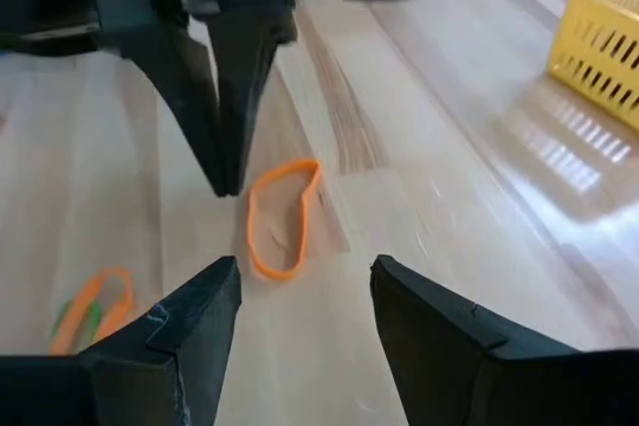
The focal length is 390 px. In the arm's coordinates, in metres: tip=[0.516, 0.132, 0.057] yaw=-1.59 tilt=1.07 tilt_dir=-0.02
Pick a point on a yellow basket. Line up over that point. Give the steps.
Yellow basket: pixel (601, 60)
Where the gripper would land: (304, 352)
Error right in the image ≈ 0.196 m
Error up in the image ≈ 0.174 m
Image right, in the arm's axes = (cos(yaw), sin(yaw)) = (cos(-1.59), sin(-1.59)) = (-0.019, -1.000)
Image up, in the arm's axes = (-sin(yaw), cos(yaw)) = (1.000, -0.019)
Move = error right × image right + error up × image up = 0.196 × (-0.019, -1.000) + 0.174 × (1.000, -0.019) = (0.170, -0.199) m
Goal = tip + move = (0.516, 0.132) + (0.170, -0.199) = (0.686, -0.067) m
Distance to move = √(0.170² + (-0.199)²) = 0.262 m
Lined up already (within 0.02 m)? 0.262 ≥ 0.02, so no
